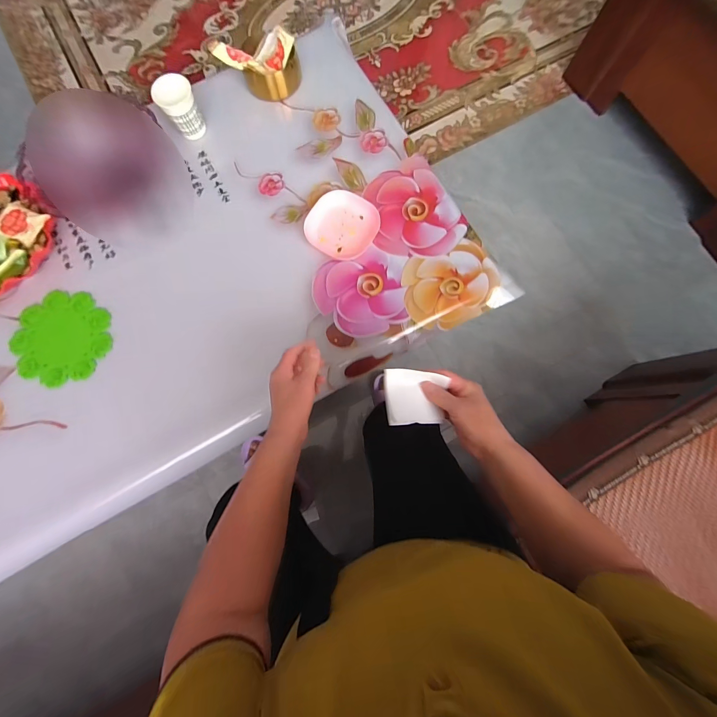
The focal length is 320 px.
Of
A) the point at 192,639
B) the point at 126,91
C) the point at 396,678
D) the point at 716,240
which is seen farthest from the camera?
the point at 126,91

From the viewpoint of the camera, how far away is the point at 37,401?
54.4 cm

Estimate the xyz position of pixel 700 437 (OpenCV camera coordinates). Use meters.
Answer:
(0.590, 0.136, 0.558)

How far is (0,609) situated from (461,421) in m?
1.294

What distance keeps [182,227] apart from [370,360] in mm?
449

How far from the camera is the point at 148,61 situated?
1216 mm

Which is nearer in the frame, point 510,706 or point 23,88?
point 510,706

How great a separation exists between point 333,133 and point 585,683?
0.824 meters

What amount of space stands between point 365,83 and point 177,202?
474 mm

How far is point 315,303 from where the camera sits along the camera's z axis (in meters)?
0.590

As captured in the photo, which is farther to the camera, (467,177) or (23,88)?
(23,88)

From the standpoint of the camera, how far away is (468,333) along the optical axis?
3.293 feet

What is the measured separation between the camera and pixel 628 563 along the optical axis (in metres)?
0.331

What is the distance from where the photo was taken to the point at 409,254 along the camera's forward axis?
607mm

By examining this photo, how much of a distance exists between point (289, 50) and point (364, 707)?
3.064 ft

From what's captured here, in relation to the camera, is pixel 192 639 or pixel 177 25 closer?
pixel 192 639

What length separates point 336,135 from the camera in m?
0.661

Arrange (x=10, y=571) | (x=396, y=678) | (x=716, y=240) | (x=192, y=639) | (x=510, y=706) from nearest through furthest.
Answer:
(x=510, y=706), (x=396, y=678), (x=192, y=639), (x=10, y=571), (x=716, y=240)

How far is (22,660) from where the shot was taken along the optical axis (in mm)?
859

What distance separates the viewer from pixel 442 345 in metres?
1.001

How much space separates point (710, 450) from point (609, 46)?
51.06 inches

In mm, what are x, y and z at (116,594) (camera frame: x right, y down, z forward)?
(-661, 643, 883)

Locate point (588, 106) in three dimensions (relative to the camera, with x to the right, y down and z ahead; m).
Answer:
(0.823, -0.900, 1.156)
